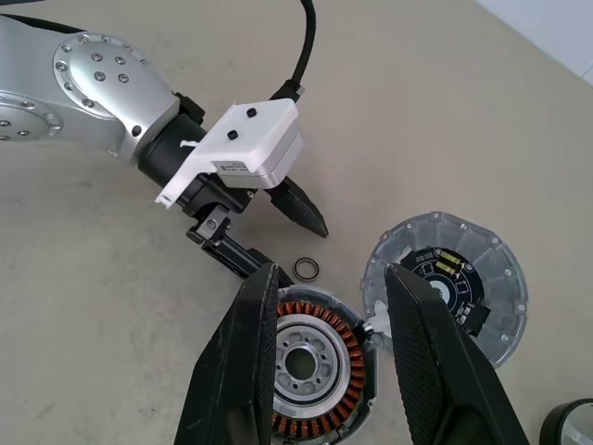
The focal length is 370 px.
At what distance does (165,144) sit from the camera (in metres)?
0.206

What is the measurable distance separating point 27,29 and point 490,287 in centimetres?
25.5

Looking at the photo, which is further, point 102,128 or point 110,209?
point 110,209

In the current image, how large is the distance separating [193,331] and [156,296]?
0.116ft

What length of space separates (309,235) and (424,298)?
0.212 meters

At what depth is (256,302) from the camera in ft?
0.253

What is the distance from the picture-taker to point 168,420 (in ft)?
0.667

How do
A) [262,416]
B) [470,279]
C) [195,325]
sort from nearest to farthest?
[262,416]
[470,279]
[195,325]

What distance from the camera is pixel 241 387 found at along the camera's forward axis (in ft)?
0.198

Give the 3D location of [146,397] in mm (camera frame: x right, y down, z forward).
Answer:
(-85, 104, 208)

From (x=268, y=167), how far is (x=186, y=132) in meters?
0.066

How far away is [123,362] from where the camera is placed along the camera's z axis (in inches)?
8.52

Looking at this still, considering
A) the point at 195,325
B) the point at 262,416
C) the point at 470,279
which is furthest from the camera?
the point at 195,325

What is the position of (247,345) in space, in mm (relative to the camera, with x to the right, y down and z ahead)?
(-8, 24, 68)

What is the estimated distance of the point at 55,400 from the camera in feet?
0.660

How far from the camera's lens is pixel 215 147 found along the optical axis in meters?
0.185

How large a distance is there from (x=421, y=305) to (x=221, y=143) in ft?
0.451

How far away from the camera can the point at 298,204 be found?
26.6 centimetres

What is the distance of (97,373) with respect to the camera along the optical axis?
0.694 ft

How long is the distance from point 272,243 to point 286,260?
18mm

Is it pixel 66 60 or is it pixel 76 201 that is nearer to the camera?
pixel 66 60

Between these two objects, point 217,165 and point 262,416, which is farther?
point 217,165

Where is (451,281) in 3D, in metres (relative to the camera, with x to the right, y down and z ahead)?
(0.078, 0.031, 0.177)
